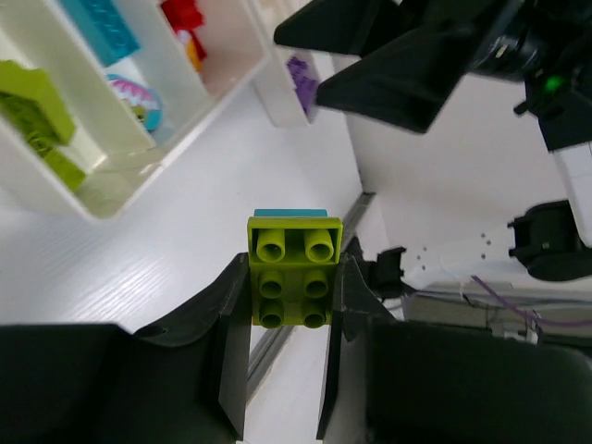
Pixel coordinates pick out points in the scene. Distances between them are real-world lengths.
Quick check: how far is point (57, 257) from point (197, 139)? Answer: About 0.200 meters.
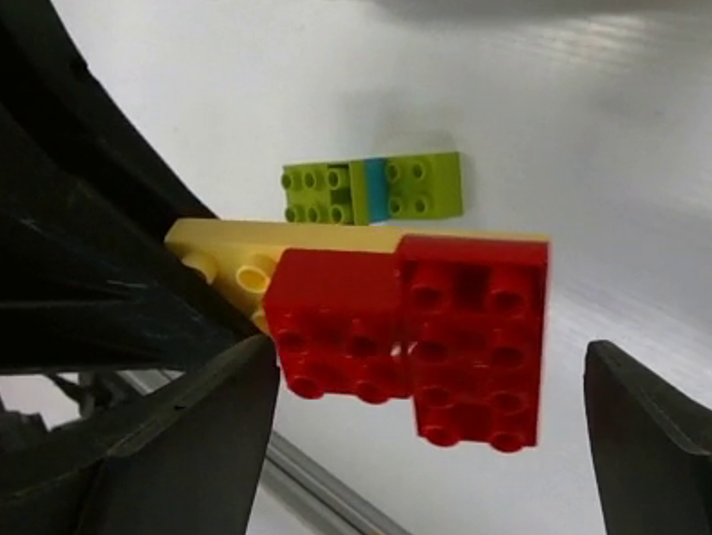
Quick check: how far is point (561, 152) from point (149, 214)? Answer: About 0.183 meters.
